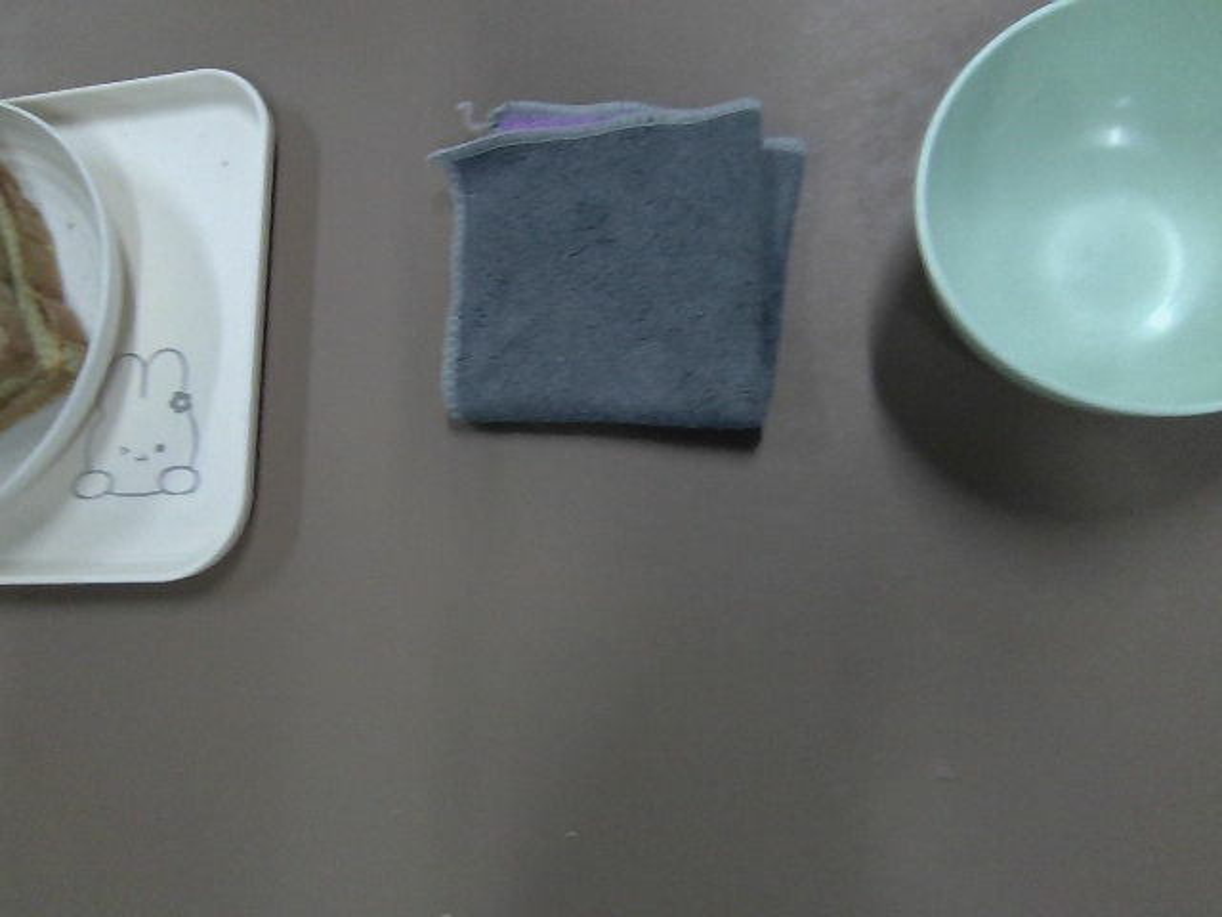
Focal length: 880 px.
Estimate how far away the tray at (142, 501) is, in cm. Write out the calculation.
True size: about 22.5 cm
Edges: (132, 582), (141, 81)
Size in pixels = sqrt((141 - 132)^2 + (582 - 81)^2) = 501 px
Depth = focal length * true size / size in pixels = 880 * 22.5 / 501 = 39.5 cm
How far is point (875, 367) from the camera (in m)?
0.322
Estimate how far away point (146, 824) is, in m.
0.349
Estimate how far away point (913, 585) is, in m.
0.307
